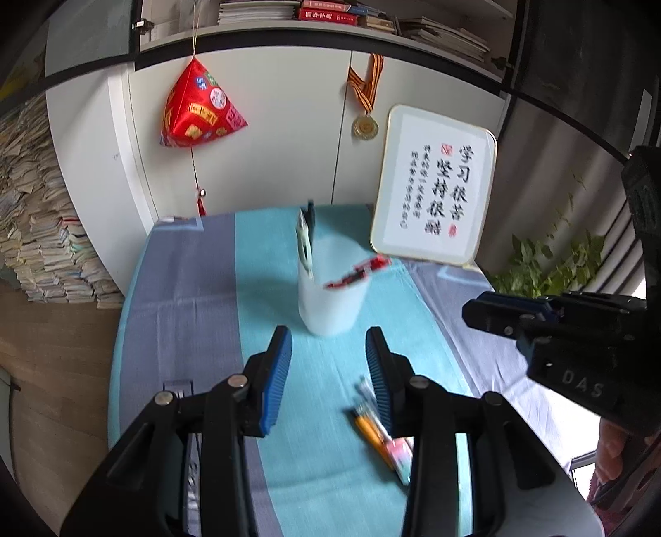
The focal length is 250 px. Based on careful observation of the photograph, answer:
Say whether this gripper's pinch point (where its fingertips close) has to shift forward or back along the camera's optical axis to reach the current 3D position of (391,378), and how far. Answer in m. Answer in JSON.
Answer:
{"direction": "back", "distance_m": 0.050}

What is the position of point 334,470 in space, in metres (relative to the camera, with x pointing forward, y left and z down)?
(0.189, -0.002, 0.194)

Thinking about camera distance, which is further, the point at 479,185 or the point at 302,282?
the point at 479,185

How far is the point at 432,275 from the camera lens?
38.4cm

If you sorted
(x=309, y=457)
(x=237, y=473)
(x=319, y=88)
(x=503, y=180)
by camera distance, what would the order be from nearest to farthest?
(x=237, y=473)
(x=309, y=457)
(x=319, y=88)
(x=503, y=180)

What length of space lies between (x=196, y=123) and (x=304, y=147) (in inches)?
11.37

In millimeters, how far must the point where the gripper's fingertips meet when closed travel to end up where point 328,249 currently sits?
154

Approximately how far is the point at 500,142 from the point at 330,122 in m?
0.61

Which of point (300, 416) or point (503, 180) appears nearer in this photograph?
point (300, 416)

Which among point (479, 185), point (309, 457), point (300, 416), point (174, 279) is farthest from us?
point (479, 185)

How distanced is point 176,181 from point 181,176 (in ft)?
0.07

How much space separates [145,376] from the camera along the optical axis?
218mm

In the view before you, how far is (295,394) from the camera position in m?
0.24

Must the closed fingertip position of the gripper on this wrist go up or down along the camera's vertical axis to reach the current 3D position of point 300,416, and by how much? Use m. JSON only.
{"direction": "down", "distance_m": 0.114}

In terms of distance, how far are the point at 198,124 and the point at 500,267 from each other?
982 mm

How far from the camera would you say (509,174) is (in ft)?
2.24

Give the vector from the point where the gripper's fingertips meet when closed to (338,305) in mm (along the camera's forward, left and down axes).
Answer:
(118, -6, 0)

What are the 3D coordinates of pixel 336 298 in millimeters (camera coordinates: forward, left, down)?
(237, -4, 27)

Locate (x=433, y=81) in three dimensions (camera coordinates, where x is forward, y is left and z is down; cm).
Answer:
(48.6, -26.4, -49.2)

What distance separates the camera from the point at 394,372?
0.09 m

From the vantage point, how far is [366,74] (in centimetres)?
45.9

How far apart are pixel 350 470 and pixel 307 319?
0.17 m

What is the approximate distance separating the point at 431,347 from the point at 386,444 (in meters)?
0.14

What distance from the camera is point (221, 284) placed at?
32.6 centimetres

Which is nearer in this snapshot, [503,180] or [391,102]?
[391,102]

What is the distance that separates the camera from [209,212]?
64.0 cm

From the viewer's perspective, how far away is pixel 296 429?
216mm
